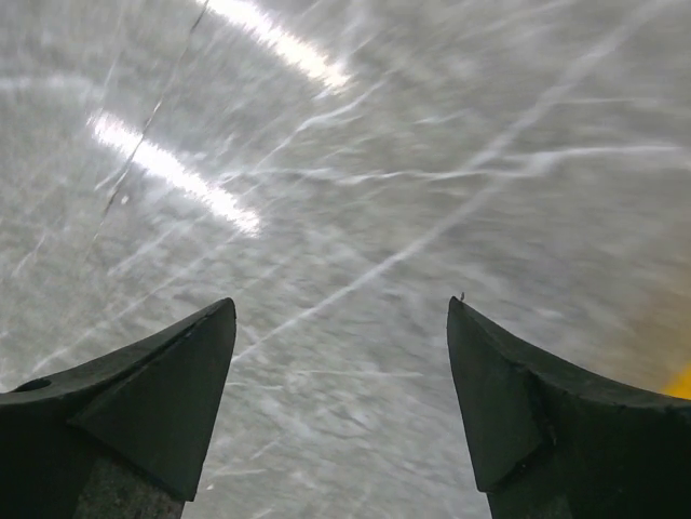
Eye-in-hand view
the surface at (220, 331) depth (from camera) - 13.6 cm.
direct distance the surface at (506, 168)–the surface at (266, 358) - 21.7 cm.
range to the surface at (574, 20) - 24.6 cm.
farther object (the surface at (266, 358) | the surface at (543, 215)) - The surface at (266, 358).
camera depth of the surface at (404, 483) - 33.9 cm.
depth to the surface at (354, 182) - 28.1 cm.
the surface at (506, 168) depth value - 27.0 cm.
